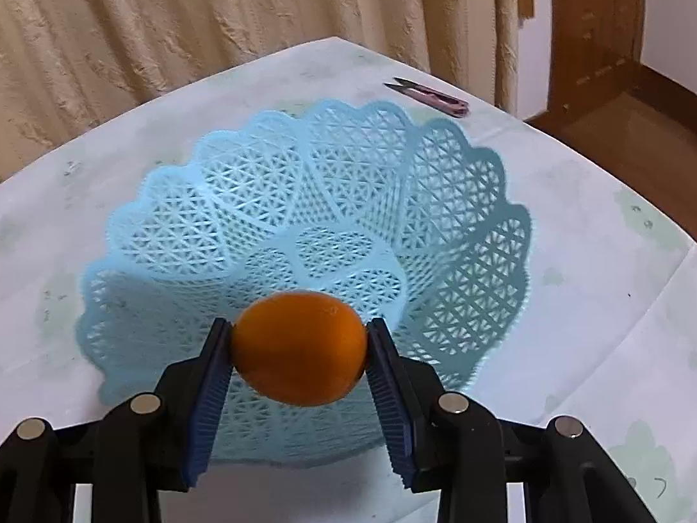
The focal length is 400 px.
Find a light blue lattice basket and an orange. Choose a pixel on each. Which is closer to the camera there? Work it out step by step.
Light blue lattice basket: pixel (387, 214), depth ≈ 22.9 cm
Orange: pixel (298, 344), depth ≈ 10.0 cm
Compare the depths: 10.0 < 22.9
Closer: orange
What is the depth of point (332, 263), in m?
0.220
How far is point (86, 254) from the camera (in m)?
0.291
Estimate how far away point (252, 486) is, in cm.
14.5
